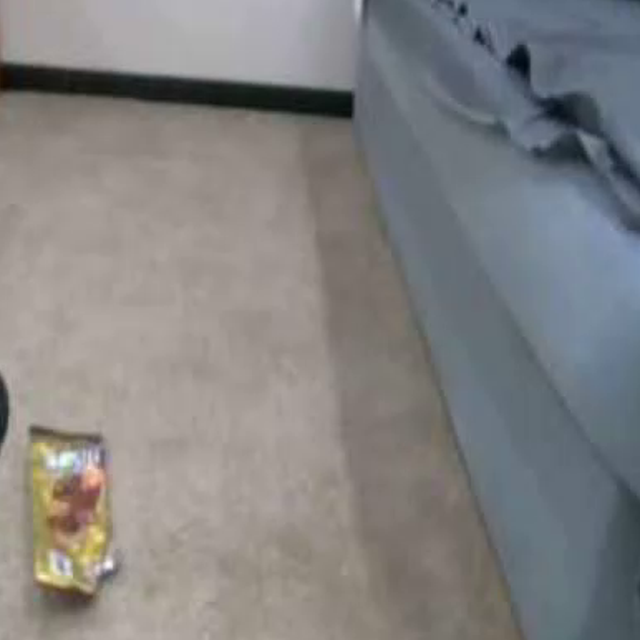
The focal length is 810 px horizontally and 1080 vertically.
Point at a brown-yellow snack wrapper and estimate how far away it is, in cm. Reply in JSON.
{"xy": [70, 488], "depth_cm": 77.5}
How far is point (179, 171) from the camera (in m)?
1.53
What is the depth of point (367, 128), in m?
1.56
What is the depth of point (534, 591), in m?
0.65
